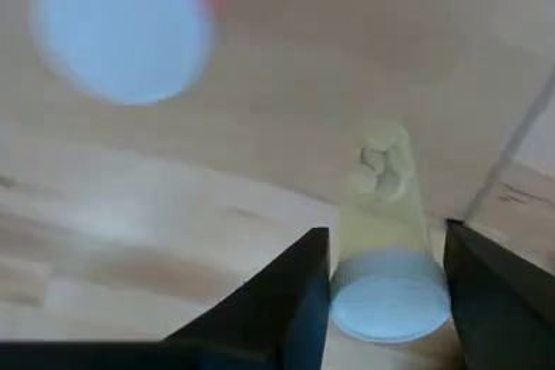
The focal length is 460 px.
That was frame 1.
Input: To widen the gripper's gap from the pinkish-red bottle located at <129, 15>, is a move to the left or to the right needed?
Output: right
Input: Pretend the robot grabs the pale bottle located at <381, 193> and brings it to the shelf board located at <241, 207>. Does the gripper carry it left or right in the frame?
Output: left
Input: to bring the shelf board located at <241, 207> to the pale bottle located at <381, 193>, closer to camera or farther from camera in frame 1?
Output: closer
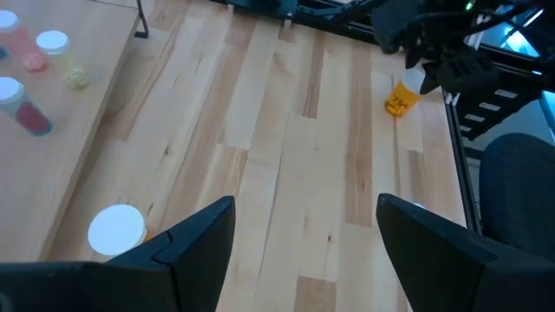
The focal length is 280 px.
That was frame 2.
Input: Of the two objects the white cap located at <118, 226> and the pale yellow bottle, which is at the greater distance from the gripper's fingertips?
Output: the pale yellow bottle
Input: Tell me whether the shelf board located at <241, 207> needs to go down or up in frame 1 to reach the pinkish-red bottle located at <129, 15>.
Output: up
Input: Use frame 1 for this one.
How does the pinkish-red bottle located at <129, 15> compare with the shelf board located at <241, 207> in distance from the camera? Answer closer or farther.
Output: closer
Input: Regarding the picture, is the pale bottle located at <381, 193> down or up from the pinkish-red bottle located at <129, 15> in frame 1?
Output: down
